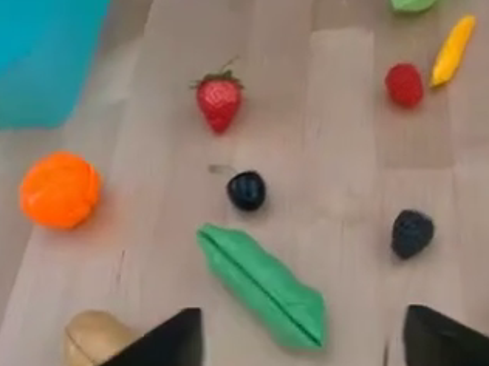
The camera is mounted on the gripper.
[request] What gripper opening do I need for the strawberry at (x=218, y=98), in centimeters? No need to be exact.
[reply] It measures about 3 centimeters.
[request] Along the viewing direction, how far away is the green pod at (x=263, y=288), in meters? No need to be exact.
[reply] That's 0.26 meters.
